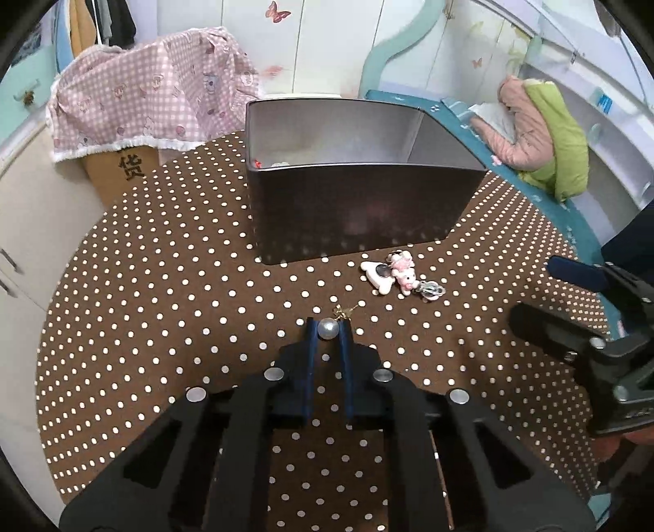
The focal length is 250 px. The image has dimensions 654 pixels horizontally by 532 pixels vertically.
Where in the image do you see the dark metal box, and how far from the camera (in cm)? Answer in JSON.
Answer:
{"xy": [356, 213], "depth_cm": 13.0}

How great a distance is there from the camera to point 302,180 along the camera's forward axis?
0.103 metres

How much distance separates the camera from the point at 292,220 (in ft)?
0.402

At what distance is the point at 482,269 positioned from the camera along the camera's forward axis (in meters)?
0.168

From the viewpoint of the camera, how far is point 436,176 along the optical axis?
0.391ft

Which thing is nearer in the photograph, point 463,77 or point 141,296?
point 141,296

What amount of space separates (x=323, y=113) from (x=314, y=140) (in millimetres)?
24

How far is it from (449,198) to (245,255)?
132 millimetres

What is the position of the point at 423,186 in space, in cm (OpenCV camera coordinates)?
(5.2, -4.2, 12.4)

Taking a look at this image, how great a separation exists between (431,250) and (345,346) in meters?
0.110

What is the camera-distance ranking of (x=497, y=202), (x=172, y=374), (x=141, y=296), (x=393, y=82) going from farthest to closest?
(x=393, y=82)
(x=497, y=202)
(x=141, y=296)
(x=172, y=374)

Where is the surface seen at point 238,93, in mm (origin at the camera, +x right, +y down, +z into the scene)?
(-383, -744, 858)

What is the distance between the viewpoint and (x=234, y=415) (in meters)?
0.056

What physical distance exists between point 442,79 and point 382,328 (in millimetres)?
1664

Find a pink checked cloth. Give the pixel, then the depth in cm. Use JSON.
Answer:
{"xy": [147, 98], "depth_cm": 43.6}

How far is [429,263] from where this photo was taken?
0.165 m

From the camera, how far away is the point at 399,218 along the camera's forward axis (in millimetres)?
143

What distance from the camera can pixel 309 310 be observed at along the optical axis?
13.6cm

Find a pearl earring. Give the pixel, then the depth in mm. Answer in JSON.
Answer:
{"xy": [328, 328], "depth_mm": 123}

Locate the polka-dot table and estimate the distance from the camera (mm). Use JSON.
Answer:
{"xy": [164, 311], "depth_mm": 123}

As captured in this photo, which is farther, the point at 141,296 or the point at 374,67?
the point at 374,67

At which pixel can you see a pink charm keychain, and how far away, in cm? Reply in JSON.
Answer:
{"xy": [399, 275], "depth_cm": 14.3}
